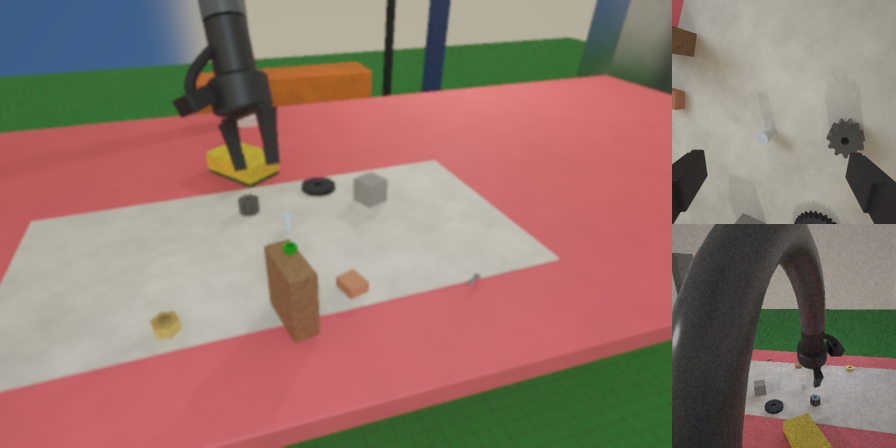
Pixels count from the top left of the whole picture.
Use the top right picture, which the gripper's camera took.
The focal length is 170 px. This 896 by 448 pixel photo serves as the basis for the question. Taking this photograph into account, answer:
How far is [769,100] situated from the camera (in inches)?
7.22

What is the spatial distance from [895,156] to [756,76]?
156mm

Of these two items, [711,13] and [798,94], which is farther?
[711,13]

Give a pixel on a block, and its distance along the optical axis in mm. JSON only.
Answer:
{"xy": [672, 98], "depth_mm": 222}

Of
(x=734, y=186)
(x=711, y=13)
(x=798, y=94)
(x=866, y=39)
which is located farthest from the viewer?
(x=734, y=186)

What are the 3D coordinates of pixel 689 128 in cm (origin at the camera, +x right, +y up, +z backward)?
(-13.6, -2.4, -24.0)

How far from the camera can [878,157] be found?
151 mm

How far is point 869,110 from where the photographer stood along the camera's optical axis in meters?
0.147

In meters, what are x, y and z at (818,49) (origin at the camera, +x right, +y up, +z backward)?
(0.033, 0.059, -0.155)

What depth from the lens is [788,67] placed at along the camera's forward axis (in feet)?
0.553

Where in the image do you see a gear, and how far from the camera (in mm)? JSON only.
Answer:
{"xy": [846, 132], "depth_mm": 136}

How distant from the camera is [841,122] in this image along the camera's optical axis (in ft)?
0.467

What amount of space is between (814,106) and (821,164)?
2.41 inches

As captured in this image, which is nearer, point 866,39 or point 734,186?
point 866,39

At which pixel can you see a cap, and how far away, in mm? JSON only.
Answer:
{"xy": [766, 136], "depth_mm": 166}

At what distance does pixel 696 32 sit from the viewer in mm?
206

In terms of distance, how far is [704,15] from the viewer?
0.647 feet

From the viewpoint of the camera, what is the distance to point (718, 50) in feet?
0.649

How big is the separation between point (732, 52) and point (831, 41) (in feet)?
0.363

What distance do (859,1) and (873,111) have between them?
92mm
